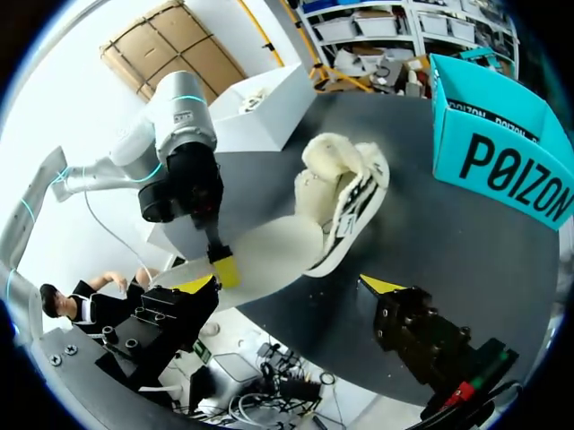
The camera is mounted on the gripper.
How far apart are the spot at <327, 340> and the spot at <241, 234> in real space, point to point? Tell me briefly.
I get 0.281 m.

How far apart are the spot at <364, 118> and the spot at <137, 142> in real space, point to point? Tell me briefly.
I get 0.505 m.

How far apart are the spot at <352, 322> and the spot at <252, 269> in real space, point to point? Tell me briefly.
I get 0.167 m.

